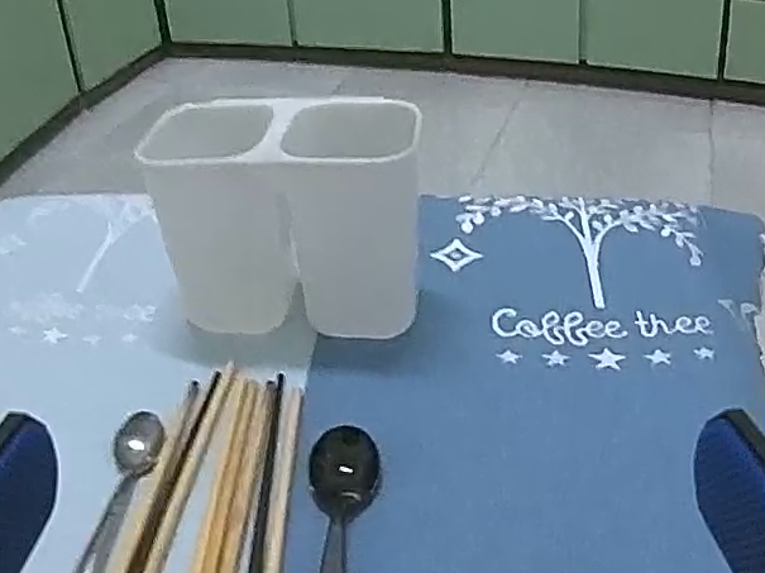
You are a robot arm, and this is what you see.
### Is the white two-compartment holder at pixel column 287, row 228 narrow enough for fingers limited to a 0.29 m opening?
yes

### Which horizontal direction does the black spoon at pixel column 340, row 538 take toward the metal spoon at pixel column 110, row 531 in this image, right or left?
left

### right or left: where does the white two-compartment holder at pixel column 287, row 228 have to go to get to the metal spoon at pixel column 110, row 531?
left

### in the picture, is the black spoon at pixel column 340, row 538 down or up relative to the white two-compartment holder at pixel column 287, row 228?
down

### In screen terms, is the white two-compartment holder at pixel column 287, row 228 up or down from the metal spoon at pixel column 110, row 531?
up

